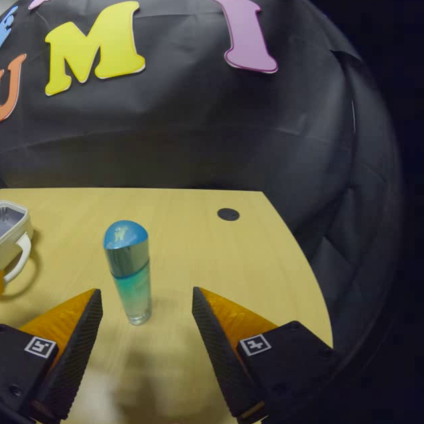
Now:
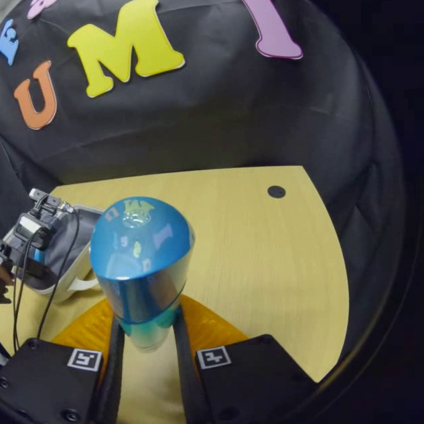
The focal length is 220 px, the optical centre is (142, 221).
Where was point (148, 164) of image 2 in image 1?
[89, 174]
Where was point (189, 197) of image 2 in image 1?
[123, 213]
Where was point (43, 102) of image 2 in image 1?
[7, 95]
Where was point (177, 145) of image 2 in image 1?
[122, 155]
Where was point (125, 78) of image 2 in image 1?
[83, 79]
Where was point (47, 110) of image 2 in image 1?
[8, 104]
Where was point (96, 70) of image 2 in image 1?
[59, 68]
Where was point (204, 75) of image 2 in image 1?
[161, 81]
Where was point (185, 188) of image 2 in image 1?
[121, 204]
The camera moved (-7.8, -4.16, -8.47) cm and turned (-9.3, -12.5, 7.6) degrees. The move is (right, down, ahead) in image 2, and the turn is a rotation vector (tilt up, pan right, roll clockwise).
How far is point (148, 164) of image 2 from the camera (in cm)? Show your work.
Same point in image 1: (89, 174)
Lens distortion: too large to triangulate
Depth ≈ 80.3 cm
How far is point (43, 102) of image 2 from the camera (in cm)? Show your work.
Same point in image 1: (7, 95)
Lens distortion: too large to triangulate
Depth ≈ 71.4 cm
